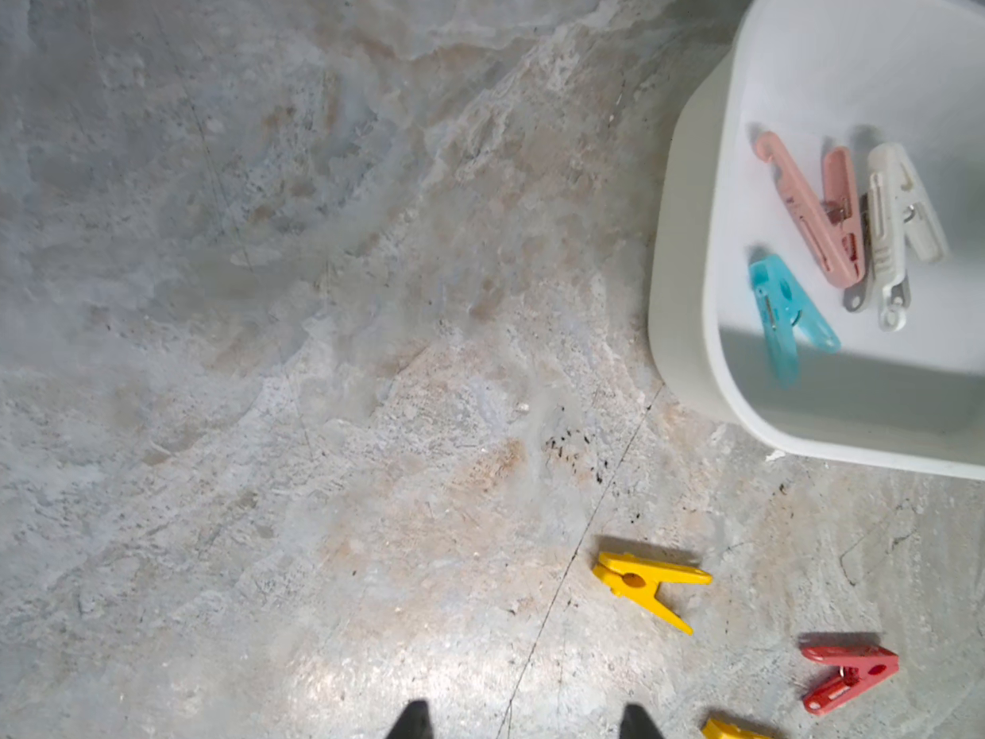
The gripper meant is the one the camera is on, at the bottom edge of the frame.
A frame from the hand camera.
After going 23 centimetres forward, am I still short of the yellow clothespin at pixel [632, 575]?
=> No.
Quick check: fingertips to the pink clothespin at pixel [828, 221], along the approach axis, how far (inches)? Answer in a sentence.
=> Along the tool axis, the pink clothespin at pixel [828, 221] sits beyond the tool tip by 8.4 inches.
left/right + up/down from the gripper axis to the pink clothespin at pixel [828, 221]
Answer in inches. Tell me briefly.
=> Go 5.9 inches to the right and 2.0 inches up.
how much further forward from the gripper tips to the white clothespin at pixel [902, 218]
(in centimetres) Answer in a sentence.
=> The along-axis distance from the fingertips to the white clothespin at pixel [902, 218] works out to 20.4 centimetres.
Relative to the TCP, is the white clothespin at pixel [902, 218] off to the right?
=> Yes.
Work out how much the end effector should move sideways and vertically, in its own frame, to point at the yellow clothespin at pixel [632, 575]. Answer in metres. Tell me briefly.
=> You'd move 0.049 metres to the right and 0.082 metres down.
